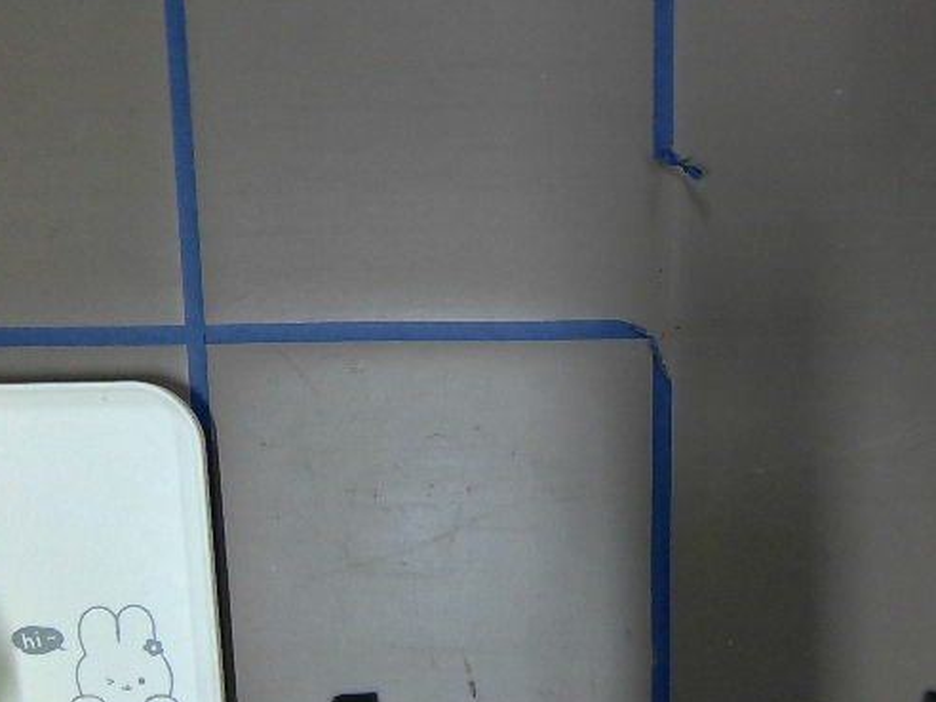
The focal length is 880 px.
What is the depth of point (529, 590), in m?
0.471
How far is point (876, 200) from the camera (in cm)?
44.1
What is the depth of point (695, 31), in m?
0.431
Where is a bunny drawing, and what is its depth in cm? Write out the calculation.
Pixel: (122, 670)
Edges: (81, 661), (167, 659)
Apparent size = √((167 − 81)² + (661 − 659)²) = 86 px
Real size ≈ 4.7 cm
Distance from the camera = focal length × real size / apparent size = 880 × 4.7 / 86 = 48.1 cm
